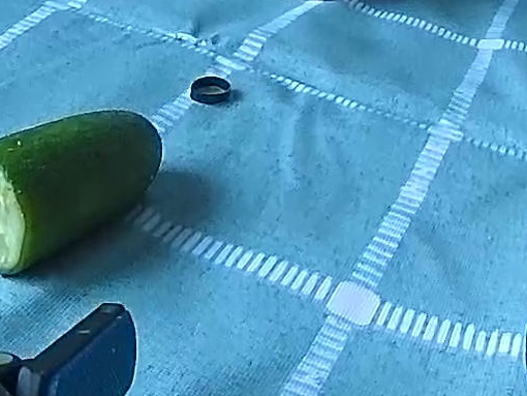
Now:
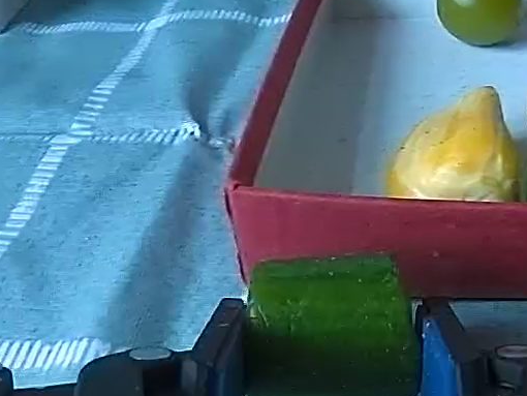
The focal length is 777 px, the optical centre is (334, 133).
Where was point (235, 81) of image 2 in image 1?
out of view
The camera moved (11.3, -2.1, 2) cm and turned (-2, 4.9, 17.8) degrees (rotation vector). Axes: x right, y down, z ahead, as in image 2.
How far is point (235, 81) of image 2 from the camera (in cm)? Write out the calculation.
Same point in image 1: out of view, so can't triangulate
Depth ≈ 31.0 cm
